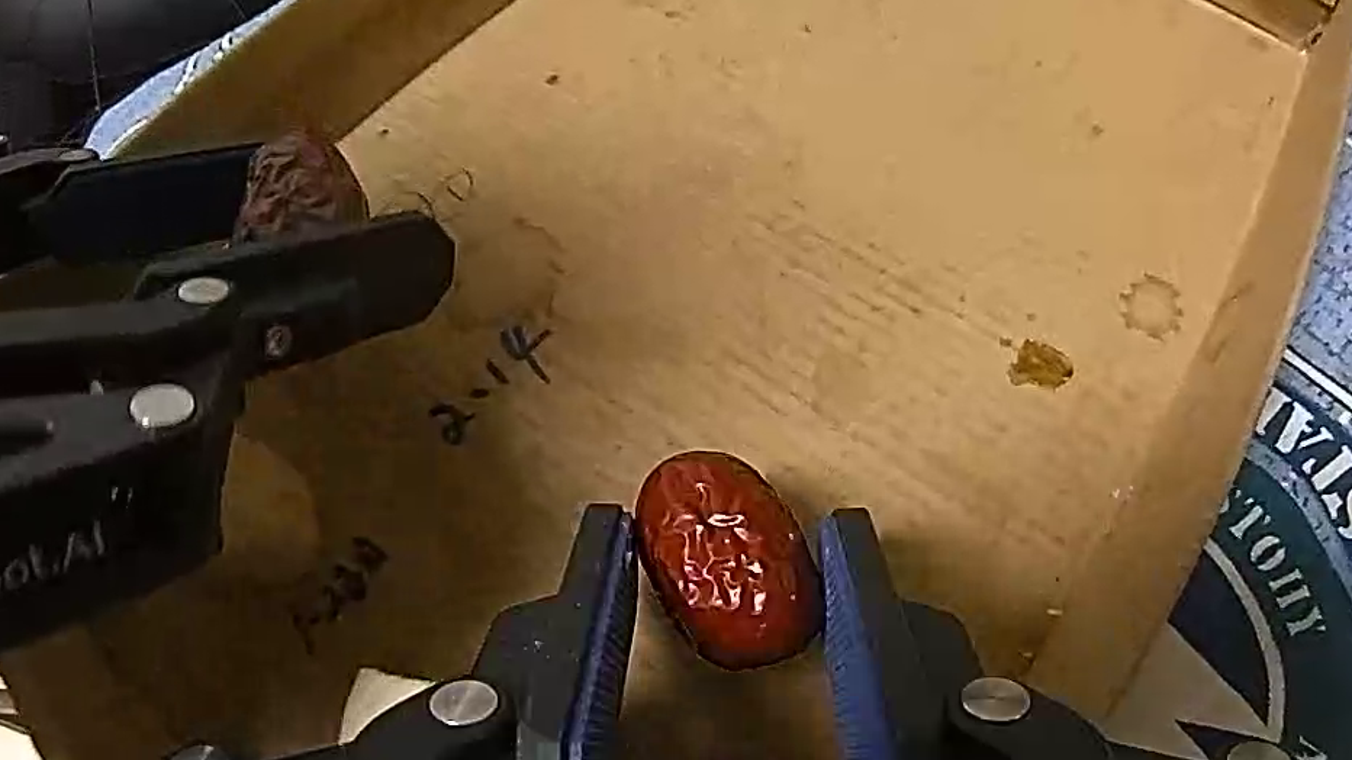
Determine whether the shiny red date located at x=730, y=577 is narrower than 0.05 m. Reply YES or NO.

YES

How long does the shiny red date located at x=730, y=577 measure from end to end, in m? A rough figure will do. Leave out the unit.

0.03

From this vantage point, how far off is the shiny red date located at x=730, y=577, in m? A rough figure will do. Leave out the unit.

0.11

